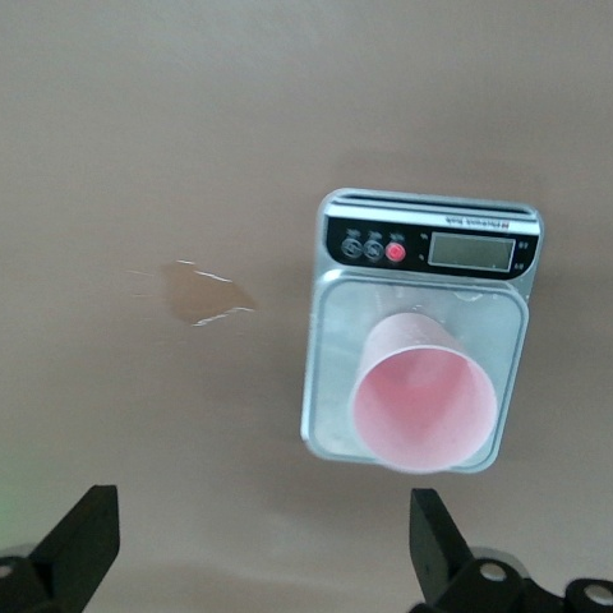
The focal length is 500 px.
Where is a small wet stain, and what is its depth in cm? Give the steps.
Position in the image: (204, 296)
Edge pixels: (167, 299), (232, 281)
Size in pixels = √((232 − 167)² + (299 − 281)²) = 67 px
Actual size ≈ 5.4 cm
Depth = focal length × actual size / size in pixels = 500 × 5.4 / 67 = 40.3 cm
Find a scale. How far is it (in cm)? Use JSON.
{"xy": [454, 261], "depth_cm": 32.9}
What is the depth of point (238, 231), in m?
0.357
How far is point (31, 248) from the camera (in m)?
0.376
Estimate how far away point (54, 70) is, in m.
0.330
